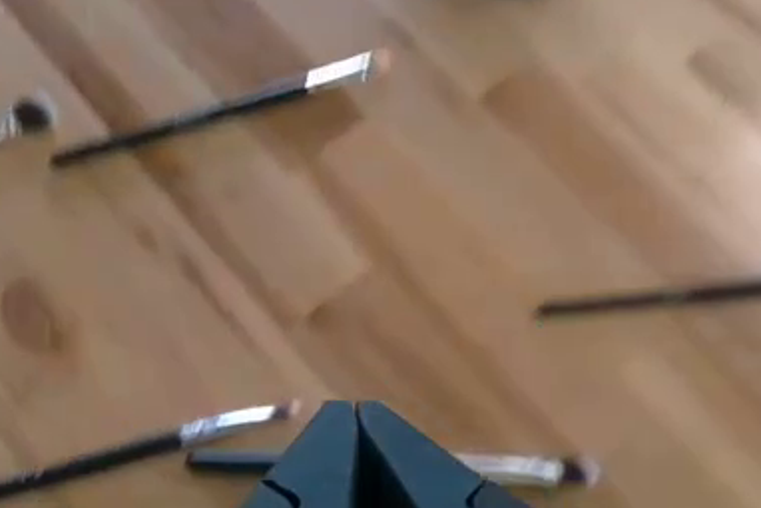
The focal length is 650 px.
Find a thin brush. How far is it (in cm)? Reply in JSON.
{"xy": [365, 64], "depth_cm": 27.5}
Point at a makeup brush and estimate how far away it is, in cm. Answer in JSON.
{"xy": [30, 116], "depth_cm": 25.1}
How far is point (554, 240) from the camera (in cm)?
25.2
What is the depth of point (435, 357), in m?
0.231
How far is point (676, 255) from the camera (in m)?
0.254
